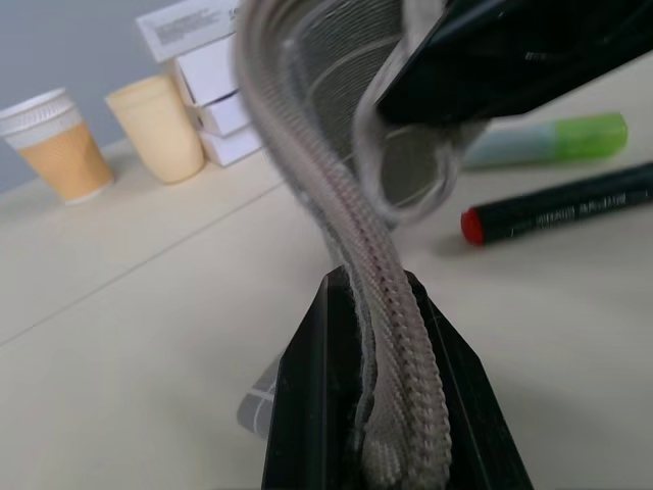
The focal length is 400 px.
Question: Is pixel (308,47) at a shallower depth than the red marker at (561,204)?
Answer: Yes.

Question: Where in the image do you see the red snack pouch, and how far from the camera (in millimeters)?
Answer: I don't see a red snack pouch.

